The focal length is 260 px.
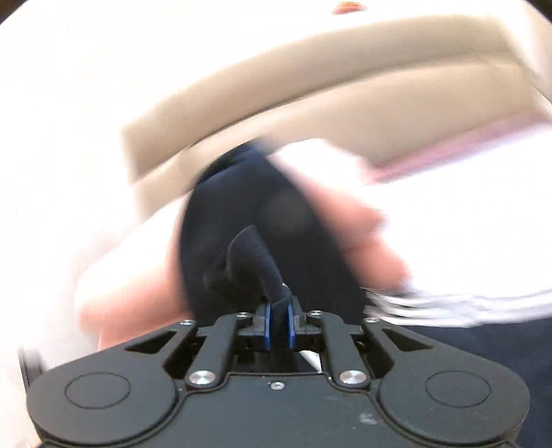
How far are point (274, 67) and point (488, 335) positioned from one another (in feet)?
2.860

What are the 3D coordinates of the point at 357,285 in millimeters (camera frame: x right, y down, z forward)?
(87, 53, 284)

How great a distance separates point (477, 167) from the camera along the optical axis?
557mm

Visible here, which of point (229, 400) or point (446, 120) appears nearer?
point (229, 400)

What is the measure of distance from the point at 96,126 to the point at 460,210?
60.63 inches

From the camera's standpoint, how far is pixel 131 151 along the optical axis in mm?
818

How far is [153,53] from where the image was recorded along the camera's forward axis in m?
0.839

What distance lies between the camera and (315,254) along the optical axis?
0.924ft

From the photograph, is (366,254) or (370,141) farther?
(370,141)

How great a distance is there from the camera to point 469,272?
0.991 feet

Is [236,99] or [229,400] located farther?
[236,99]

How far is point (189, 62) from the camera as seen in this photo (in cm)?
86.4

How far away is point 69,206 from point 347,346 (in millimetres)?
1438

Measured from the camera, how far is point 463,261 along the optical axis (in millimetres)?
328

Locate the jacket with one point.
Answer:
[251,261]

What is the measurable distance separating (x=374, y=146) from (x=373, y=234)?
540 millimetres

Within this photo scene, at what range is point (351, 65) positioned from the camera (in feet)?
2.209

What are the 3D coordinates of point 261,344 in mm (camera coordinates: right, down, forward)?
(-8, 40, 91)

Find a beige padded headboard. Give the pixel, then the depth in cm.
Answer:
(310, 103), 73.4 cm
